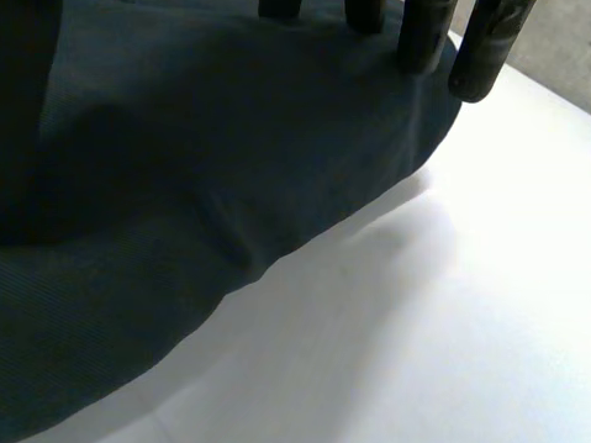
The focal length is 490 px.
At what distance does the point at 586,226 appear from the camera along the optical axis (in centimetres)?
38.8

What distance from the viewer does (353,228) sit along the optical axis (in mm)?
326

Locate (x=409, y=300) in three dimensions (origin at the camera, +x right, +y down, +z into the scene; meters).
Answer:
(0.069, 0.048, 0.302)

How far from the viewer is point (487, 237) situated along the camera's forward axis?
0.352m

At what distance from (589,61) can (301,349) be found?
0.445 meters

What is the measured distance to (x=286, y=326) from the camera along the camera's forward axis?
272mm

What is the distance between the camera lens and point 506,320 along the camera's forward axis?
31.2 centimetres

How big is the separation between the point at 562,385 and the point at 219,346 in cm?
20.2

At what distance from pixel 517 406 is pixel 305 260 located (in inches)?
5.62

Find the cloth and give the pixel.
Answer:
[147, 198]

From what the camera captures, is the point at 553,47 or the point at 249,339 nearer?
the point at 249,339

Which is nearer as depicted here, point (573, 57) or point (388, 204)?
point (388, 204)

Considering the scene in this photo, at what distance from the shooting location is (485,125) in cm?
44.1

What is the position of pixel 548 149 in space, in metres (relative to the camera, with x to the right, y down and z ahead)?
(0.224, -0.064, 0.441)

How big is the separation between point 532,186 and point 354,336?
0.220m

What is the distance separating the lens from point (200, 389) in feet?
0.783

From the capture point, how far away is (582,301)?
338 mm
